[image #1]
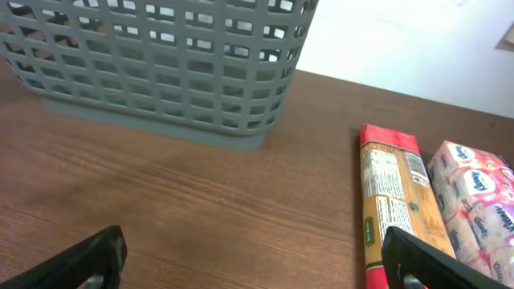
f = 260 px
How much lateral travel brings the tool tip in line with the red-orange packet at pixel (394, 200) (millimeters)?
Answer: Right: 153 mm.
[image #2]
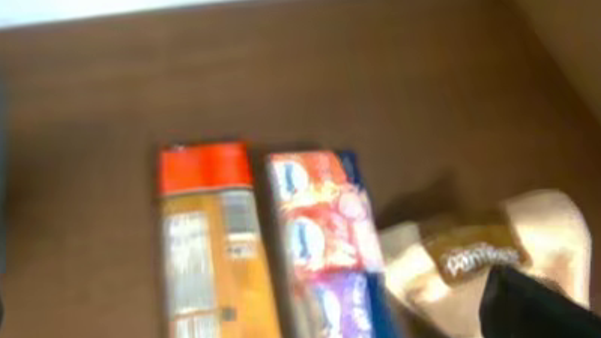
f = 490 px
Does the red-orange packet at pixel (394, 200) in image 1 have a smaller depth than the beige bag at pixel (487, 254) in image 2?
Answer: Yes.
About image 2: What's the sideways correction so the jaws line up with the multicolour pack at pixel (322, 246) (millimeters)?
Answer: Right: 59 mm.
